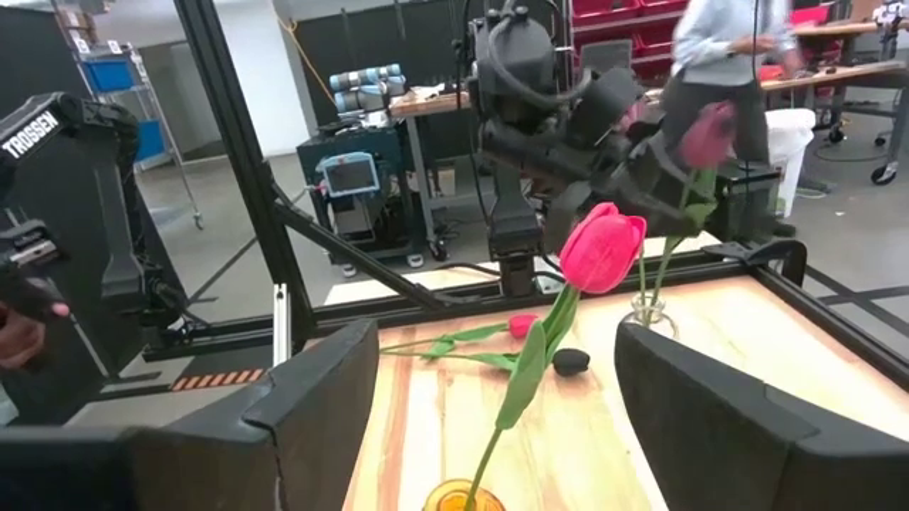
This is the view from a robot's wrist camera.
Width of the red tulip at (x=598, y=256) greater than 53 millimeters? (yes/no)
No
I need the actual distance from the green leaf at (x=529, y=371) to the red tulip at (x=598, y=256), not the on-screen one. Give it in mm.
78 millimeters
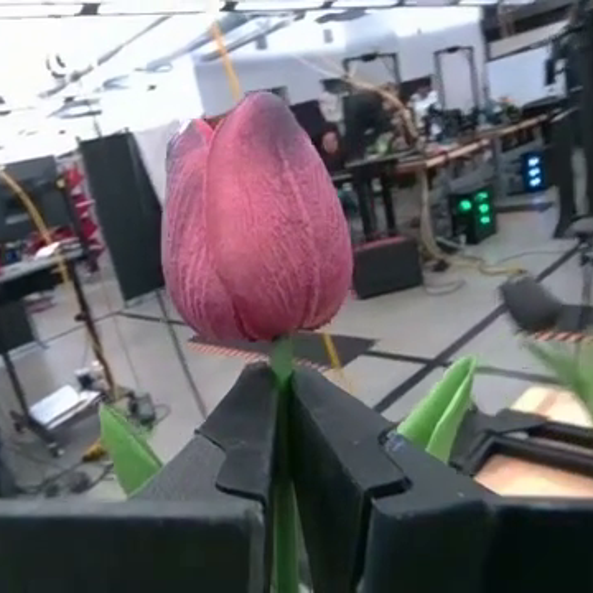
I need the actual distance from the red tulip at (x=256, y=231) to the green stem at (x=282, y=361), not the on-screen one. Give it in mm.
25 millimeters
